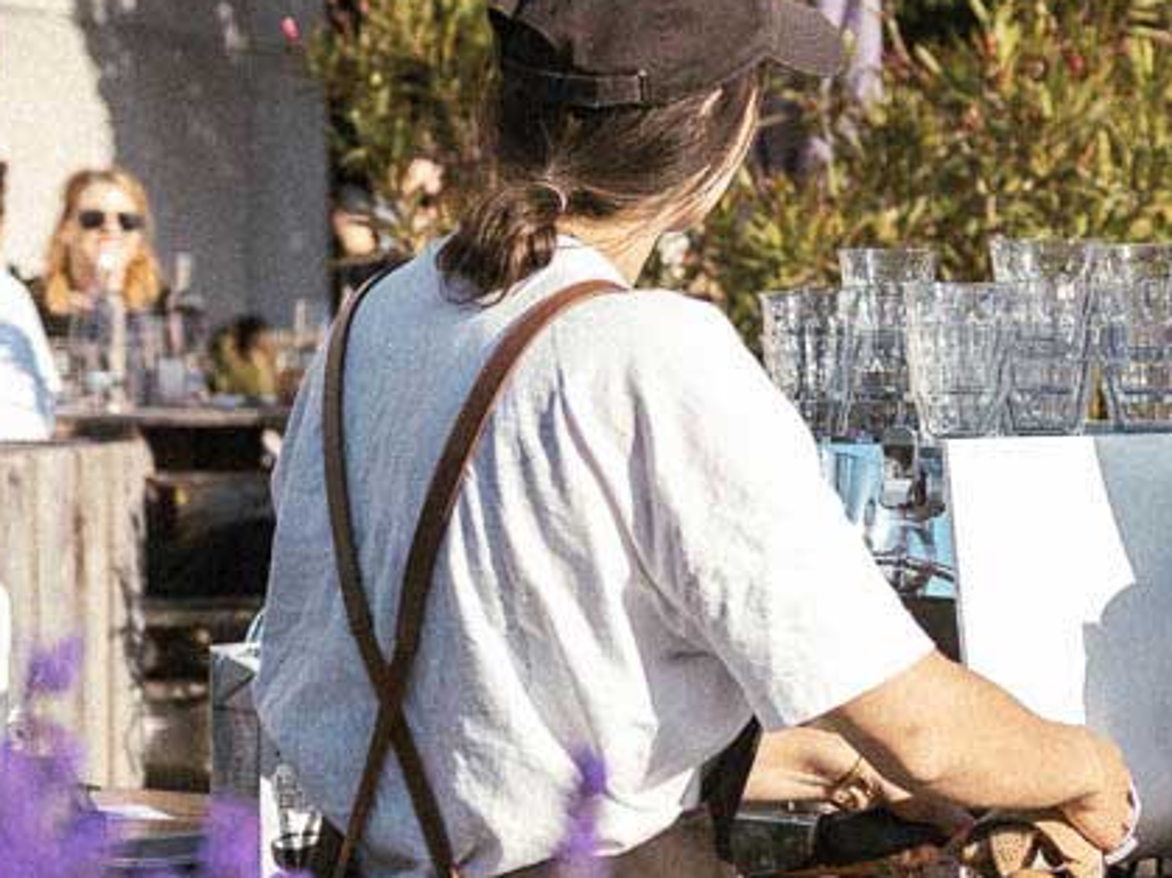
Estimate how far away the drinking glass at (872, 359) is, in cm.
344.9
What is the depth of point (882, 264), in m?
3.537
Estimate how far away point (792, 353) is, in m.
3.492
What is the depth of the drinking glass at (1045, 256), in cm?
339.5
